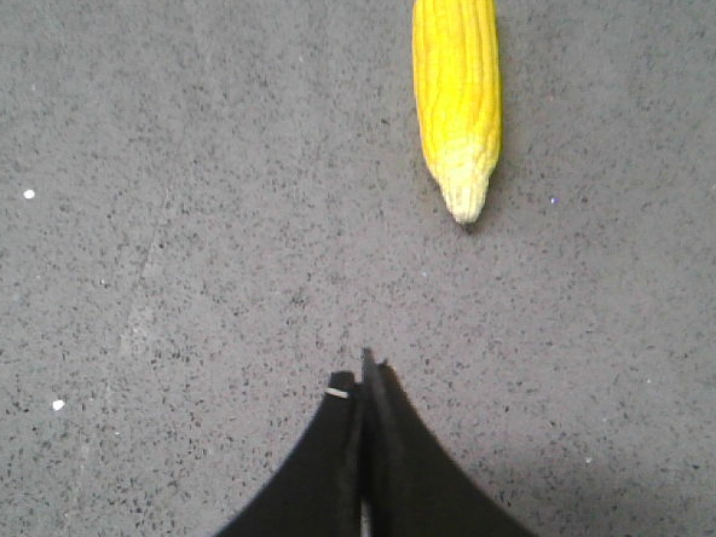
**Work out how far the spot at pixel <429, 310> is from the camera's viewpoint. Use cm. Leave out the unit.**
30.1

**Verify: the spot at pixel <279, 137> has smaller depth from the camera than the spot at pixel <221, 273>. Return a boolean.**
False

**Order the spot at pixel <232, 152> and the spot at pixel <356, 284> by distance to the camera: which is closest?**
spot at pixel <356, 284>

**Give me the range from the camera to the corn at <457, 85>. Use cm. Leave out the unit.**
32.2

**Not the pixel distance, the real one: how far is the spot at pixel <552, 215> from the corn at <457, 85> (cm)? Leave out the unit.**
8.8

**What's the straight distance from the spot at pixel <356, 284> over to the spot at pixel <429, 310> (cm)? Leave out the unit.**
4.0

